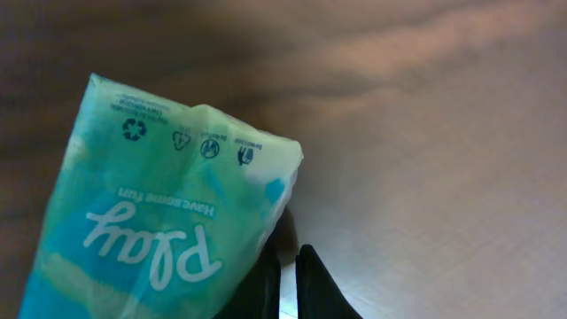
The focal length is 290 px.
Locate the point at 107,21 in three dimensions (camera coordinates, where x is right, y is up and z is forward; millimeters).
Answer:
(-52, 41, 83)

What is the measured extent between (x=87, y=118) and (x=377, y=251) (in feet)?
0.345

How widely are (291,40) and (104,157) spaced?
0.068m

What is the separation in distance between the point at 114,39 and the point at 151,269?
0.219ft

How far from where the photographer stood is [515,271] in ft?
0.425

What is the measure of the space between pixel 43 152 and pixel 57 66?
0.025m

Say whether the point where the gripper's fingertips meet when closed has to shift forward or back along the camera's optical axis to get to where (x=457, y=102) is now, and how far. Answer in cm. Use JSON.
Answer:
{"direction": "forward", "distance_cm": 2.2}

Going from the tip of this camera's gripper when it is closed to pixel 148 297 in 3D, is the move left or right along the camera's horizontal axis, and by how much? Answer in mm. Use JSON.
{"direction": "left", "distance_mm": 35}

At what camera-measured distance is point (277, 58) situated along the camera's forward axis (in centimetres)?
9.7

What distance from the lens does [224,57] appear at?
92 mm

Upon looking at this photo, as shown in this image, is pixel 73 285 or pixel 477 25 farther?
pixel 477 25

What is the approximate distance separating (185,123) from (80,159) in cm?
2.9

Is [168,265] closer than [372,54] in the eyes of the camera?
Yes

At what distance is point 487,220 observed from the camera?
0.124 meters

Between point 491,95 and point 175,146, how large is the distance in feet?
0.418

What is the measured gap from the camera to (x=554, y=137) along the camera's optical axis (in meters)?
0.132

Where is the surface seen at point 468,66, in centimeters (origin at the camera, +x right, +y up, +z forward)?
(7.5, 3.9, 11.7)

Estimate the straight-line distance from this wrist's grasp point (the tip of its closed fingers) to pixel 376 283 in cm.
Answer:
4.2

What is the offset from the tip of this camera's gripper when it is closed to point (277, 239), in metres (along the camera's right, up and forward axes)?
(-0.002, 0.006, 0.004)

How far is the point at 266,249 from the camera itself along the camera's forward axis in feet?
0.295

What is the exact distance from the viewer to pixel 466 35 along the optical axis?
116mm

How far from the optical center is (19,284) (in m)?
0.081

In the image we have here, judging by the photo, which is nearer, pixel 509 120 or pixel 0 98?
pixel 0 98

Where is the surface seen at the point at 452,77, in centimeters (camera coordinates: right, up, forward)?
(6.8, 3.4, 11.5)

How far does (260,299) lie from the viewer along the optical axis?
0.066 m
